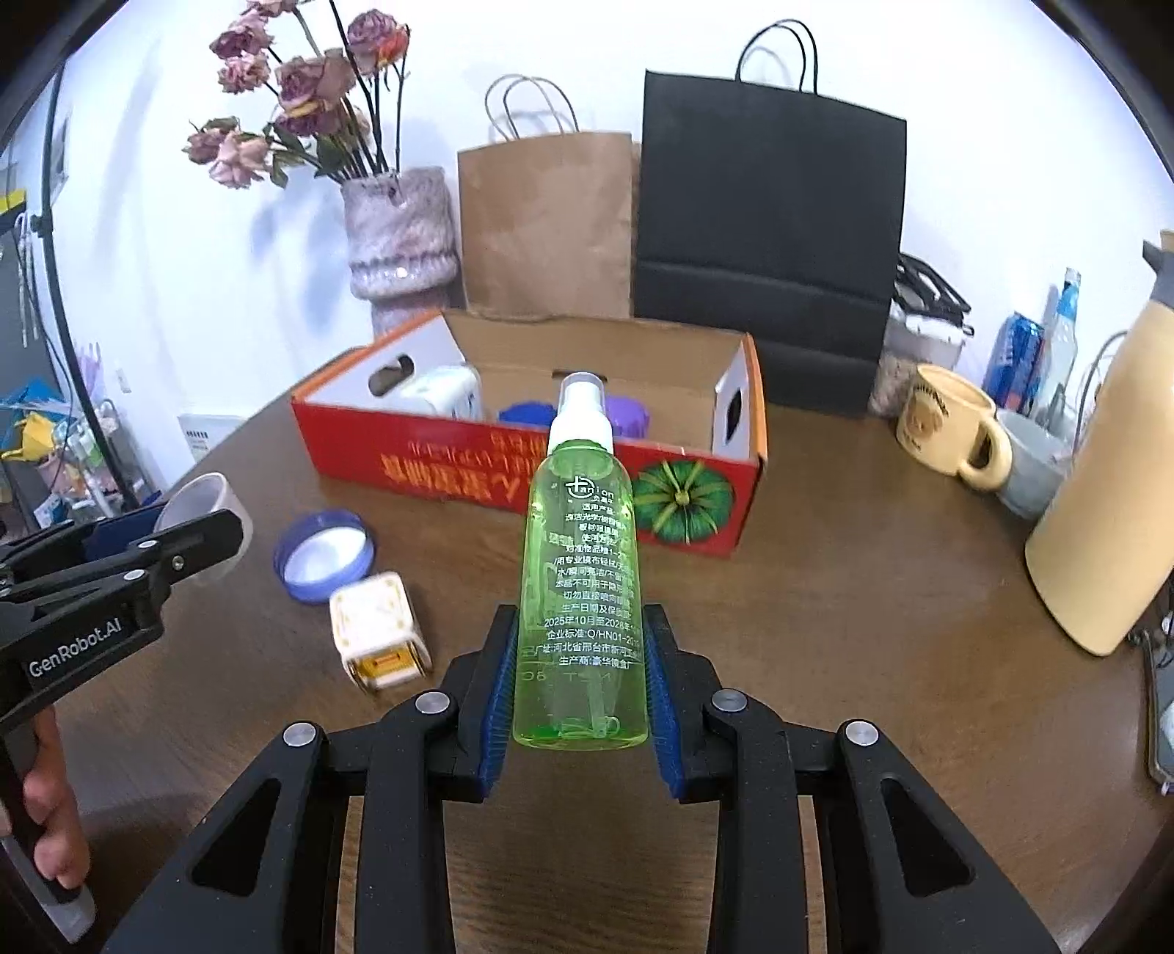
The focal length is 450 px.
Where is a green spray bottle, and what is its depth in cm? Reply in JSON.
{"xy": [580, 634], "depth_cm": 9.6}
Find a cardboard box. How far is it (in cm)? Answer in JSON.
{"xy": [698, 465], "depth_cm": 21.8}
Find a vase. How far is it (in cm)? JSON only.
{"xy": [401, 233], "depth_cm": 38.8}
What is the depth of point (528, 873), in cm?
12.4
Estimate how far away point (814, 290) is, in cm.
34.3
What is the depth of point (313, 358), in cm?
64.5
